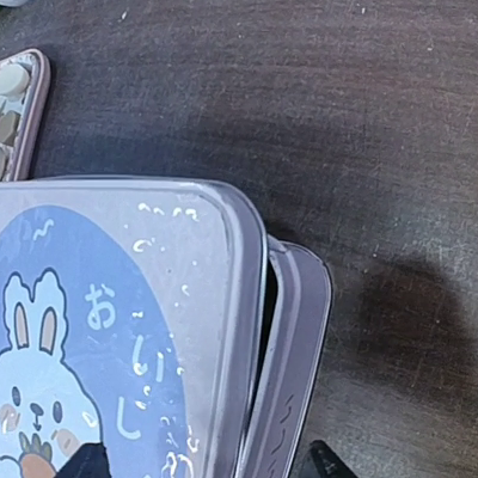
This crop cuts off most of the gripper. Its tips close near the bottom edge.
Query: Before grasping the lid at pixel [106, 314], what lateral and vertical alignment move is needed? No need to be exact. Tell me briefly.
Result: The move is 3 centimeters left and 1 centimeter up.
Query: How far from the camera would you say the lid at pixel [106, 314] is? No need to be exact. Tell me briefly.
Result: 14 centimeters or so.
